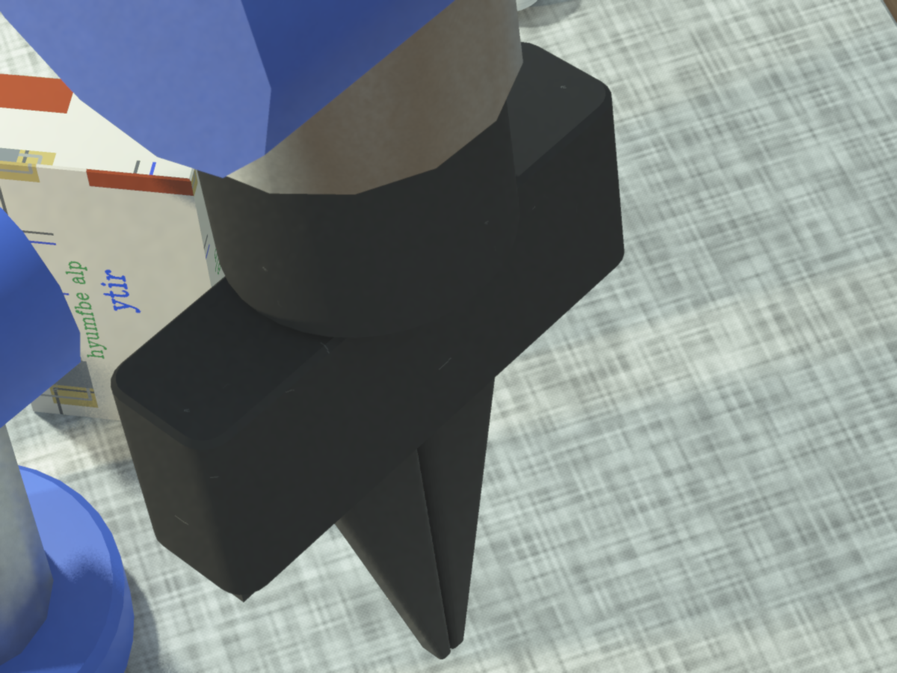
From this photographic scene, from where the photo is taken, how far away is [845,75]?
4.240 ft

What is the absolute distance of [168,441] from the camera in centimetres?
60.7

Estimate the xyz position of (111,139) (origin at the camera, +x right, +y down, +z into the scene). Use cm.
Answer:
(-12.6, -7.3, 107.2)

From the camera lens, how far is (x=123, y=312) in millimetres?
1135

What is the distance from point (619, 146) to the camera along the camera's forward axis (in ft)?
4.182

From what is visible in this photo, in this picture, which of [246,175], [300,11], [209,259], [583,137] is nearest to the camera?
[300,11]

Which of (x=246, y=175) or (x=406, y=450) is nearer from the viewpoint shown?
(x=246, y=175)

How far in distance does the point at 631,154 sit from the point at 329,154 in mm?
718

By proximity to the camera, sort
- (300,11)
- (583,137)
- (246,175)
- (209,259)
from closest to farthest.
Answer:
(300,11) → (246,175) → (583,137) → (209,259)

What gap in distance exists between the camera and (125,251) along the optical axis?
1.102 m

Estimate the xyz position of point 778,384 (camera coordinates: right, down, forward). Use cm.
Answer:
(13.7, 2.0, 119.5)

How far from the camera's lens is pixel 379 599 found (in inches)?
45.03

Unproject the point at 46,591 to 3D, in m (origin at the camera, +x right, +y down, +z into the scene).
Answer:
(-0.154, 0.098, 1.104)

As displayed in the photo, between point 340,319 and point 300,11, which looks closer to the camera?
point 300,11

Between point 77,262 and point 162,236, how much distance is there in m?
0.043

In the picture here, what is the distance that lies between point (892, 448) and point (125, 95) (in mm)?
678

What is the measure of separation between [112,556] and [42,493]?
42 millimetres

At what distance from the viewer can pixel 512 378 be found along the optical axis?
3.949 ft

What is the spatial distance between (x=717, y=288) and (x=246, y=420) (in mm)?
643

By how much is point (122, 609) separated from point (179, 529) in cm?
48.2

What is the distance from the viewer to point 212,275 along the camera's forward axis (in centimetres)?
111.2

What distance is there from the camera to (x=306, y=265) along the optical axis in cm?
59.6

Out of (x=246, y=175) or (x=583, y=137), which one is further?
(x=583, y=137)
